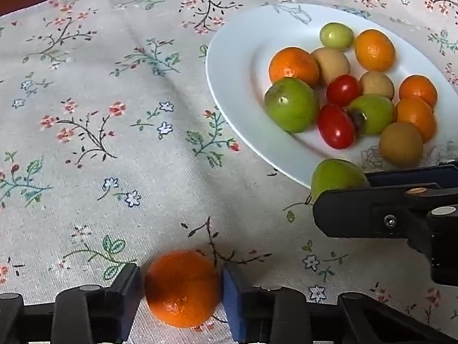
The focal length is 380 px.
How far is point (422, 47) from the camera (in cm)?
29.2
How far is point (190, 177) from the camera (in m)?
0.200
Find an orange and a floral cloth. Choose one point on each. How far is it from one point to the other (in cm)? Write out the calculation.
Orange: pixel (181, 284), depth ≈ 14.3 cm
Floral cloth: pixel (61, 144), depth ≈ 21.3 cm
Offset across the image ≈ 9.5 cm
Depth offset = 21.3 - 14.3 = 7.0 cm
Total distance = √(offset across the image² + depth offset²) = √(9.5² + 7.0²) = 11.8 cm
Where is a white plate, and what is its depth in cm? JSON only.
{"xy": [242, 48], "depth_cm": 25.1}
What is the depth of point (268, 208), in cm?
19.2
